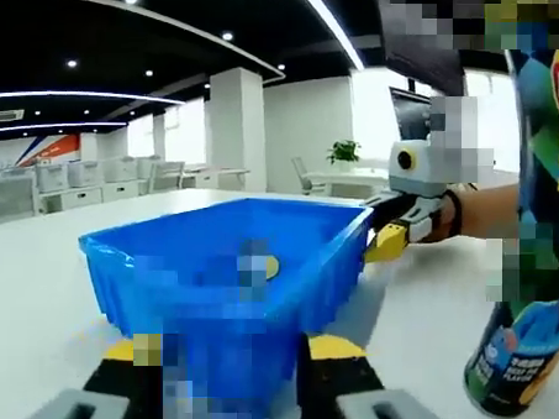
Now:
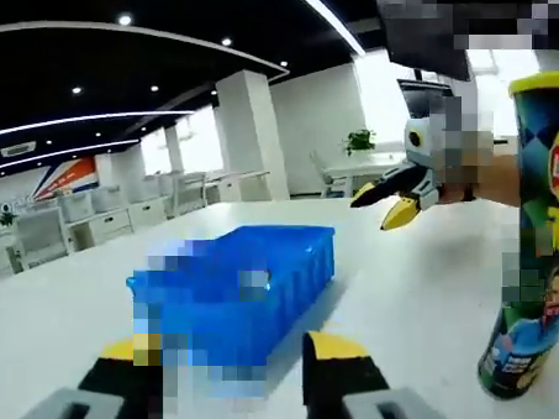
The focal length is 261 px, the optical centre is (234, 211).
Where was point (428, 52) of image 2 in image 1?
[425, 67]
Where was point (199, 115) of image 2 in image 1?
[189, 106]
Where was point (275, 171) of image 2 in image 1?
[256, 171]
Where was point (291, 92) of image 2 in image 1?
[284, 96]
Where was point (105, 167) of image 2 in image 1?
[89, 146]
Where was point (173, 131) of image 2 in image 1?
[161, 119]
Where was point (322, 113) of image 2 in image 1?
[311, 121]
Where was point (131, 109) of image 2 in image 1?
[123, 91]
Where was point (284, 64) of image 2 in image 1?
[281, 68]
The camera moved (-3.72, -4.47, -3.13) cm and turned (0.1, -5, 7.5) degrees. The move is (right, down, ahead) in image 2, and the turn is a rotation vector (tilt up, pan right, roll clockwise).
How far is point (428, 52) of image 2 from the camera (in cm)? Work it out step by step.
Same point in image 1: (425, 67)
Lens distortion: too large to triangulate
Estimated depth: about 64.6 cm
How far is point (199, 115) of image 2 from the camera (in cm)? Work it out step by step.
Same point in image 1: (189, 106)
Lens distortion: too large to triangulate
Estimated depth: about 579.2 cm
